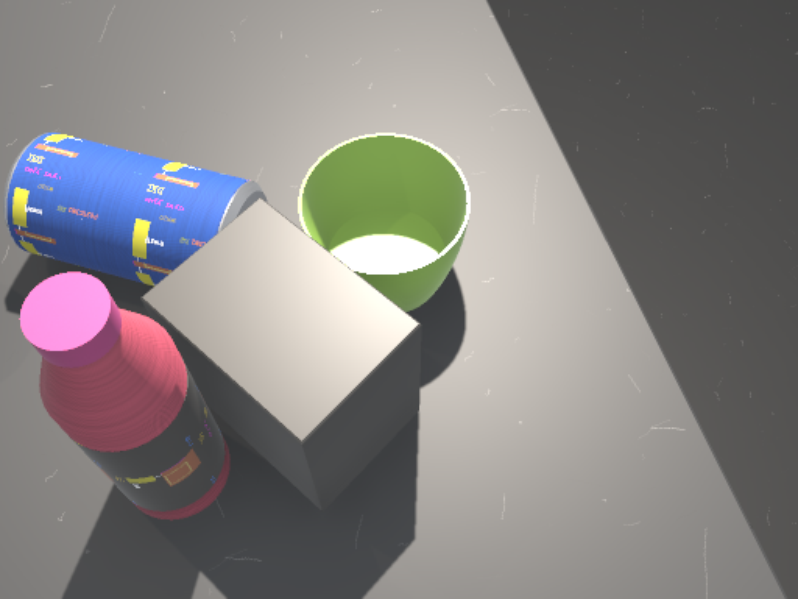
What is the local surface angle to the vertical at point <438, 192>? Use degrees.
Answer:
approximately 10°
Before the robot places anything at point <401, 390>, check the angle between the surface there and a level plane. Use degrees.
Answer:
approximately 90°
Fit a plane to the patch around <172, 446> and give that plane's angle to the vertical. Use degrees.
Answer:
approximately 0°
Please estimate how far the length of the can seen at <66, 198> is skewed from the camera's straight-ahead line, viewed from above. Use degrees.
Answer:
approximately 72°
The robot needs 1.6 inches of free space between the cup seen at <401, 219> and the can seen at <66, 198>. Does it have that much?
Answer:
no
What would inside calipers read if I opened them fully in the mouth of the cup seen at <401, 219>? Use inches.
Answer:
approximately 3.2 inches
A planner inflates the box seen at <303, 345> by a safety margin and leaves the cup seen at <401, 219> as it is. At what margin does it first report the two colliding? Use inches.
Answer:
approximately 0.4 inches
